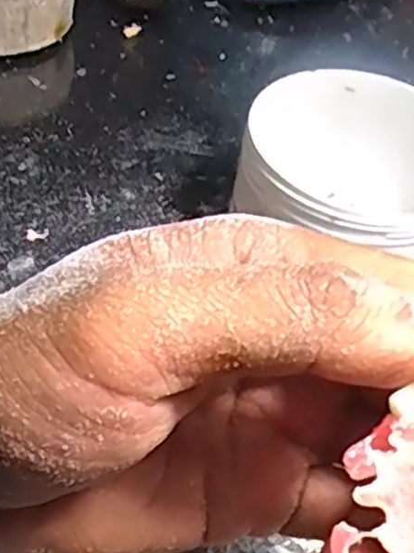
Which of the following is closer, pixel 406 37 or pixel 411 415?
pixel 411 415

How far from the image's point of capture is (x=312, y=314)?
119 mm

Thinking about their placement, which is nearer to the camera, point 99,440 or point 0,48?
point 99,440

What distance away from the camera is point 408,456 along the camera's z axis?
0.400ft

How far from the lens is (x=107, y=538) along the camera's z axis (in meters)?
0.158

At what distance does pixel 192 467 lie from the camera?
15.8 centimetres

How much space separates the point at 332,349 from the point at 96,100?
298mm

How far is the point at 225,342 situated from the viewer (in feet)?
0.389

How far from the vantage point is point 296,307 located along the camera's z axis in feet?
0.391

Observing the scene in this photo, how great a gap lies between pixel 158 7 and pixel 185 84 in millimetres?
67

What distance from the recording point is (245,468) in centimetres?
16.0

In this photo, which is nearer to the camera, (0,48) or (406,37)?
(0,48)

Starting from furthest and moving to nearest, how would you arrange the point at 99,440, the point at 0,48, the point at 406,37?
1. the point at 406,37
2. the point at 0,48
3. the point at 99,440

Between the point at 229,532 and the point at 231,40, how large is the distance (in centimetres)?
34.5

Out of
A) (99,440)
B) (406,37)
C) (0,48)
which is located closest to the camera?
(99,440)

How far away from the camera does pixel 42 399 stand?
0.119 metres

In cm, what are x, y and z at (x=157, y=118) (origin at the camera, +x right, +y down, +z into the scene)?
(-2.7, -8.2, 38.1)

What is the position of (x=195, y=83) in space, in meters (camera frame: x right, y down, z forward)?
(-0.007, -0.107, 0.409)

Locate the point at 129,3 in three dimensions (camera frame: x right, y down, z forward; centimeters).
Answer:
(-4.6, -15.9, 43.3)

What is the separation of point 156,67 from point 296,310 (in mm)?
321

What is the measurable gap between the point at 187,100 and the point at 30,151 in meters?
0.094

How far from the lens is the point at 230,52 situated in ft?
1.429

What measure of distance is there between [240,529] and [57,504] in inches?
1.72
